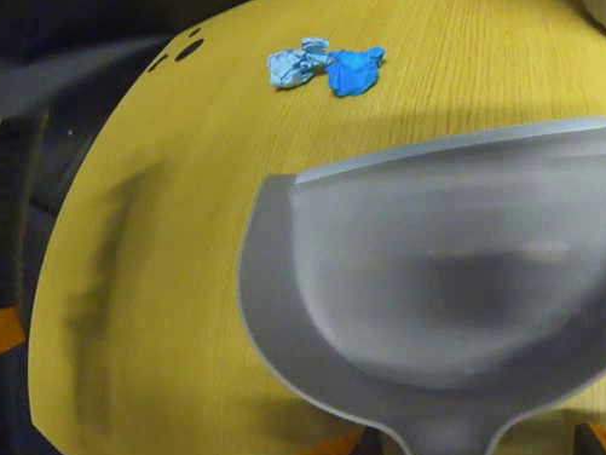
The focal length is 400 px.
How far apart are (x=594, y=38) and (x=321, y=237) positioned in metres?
0.24

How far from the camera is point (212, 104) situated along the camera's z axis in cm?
37.0

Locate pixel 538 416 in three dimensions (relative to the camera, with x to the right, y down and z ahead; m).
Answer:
(0.087, 0.087, 0.115)

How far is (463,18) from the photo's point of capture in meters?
0.25

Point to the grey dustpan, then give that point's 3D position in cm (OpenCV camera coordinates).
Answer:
(465, 248), at (7.1, 1.0, 16.0)

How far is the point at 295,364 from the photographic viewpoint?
15.0 cm

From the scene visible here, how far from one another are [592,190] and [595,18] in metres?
0.18

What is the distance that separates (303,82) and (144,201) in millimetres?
188

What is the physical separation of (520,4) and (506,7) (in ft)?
0.05

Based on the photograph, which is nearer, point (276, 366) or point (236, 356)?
point (276, 366)

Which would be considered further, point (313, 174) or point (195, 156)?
point (195, 156)

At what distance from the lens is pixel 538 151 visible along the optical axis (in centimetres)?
15.7

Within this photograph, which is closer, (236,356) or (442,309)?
(442,309)

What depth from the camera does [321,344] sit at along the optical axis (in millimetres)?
172

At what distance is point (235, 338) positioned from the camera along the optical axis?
0.22 metres

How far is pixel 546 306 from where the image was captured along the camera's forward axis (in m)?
0.13

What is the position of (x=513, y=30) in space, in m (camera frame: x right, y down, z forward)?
(0.133, -0.172, 0.222)

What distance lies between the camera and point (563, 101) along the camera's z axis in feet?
0.57
